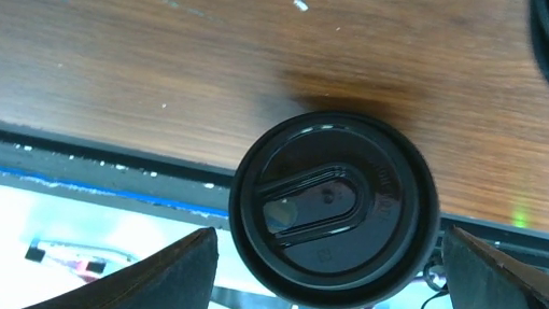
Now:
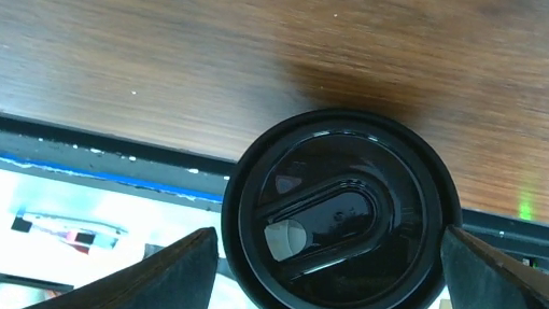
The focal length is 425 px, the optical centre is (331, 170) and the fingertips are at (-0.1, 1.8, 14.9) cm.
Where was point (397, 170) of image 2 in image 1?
[381, 161]
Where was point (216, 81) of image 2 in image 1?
[238, 92]
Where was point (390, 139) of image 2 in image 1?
[376, 134]
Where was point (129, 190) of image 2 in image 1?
[147, 208]
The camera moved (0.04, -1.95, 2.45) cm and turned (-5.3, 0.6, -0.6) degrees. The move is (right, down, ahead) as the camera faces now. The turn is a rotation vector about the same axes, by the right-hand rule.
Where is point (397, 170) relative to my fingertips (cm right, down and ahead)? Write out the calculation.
Match in image 1: (381, 161)
Lens distortion: small
Without the rotation = (381, 161) rotated by (5.3, -0.6, 0.6) degrees = (377, 122)
Shift in y = 122 - 170 = -48 px
Pixels from centre = 122 - 170 = -48 px
Depth = (focal length * move down - pixels from centre * move ahead) / shift = (425 * (-1.95) - (-48) * 2.45) / (-48) = (-828.75 - (-117.6)) / (-48) = -711.15 / (-48) = 14.8 cm
Right of the camera = (x - centre x) * depth / focal length = (397 - 331) * 14.8 / 425 = 2.3 cm
Down from the camera = (y - centre y) * depth / focal length = (170 - 170) * 14.8 / 425 = 0.0 cm
Offset = (right, down, depth) - fingertips = (2.3, 0.0, 14.8) - (-0.1, 1.8, 14.9) = (2.4, -1.8, -0.1) cm
Between the fingers? maybe
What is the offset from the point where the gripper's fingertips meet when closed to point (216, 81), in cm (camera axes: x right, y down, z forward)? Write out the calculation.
Match in image 1: (238, 92)
Lens distortion: small
Without the rotation = (238, 92) rotated by (5.3, -0.6, 0.6) degrees = (232, 49)
Shift in y = 49 - 81 = -32 px
Pixels from centre = 49 - 170 = -121 px
Depth = (focal length * move down - pixels from centre * move ahead) / shift = (425 * (-1.95) - (-121) * 2.45) / (-32) = (-828.75 - (-296.45)) / (-32) = -532.3 / (-32) = 16.6 cm
Right of the camera = (x - centre x) * depth / focal length = (216 - 331) * 16.6 / 425 = -4.5 cm
Down from the camera = (y - centre y) * depth / focal length = (81 - 170) * 16.6 / 425 = -3.5 cm
Offset = (right, down, depth) - fingertips = (-4.5, -3.5, 16.6) - (-0.1, 1.8, 14.9) = (-4.4, -5.3, 1.7) cm
Between the fingers? no
